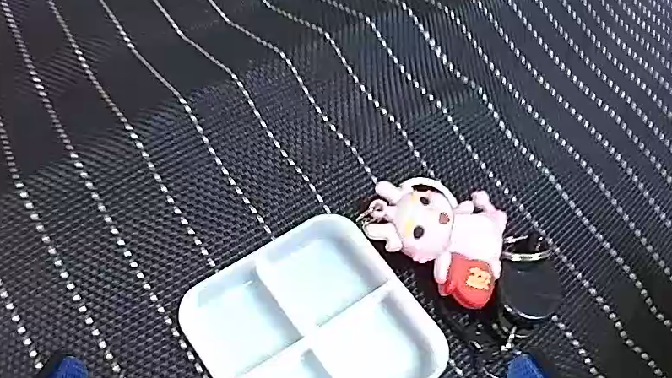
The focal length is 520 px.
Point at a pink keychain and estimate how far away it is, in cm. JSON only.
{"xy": [416, 218], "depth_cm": 15.1}
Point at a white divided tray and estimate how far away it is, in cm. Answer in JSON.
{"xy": [313, 339], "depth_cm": 13.5}
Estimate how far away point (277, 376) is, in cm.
12.9
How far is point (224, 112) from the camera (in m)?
0.17
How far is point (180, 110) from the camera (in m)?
0.17
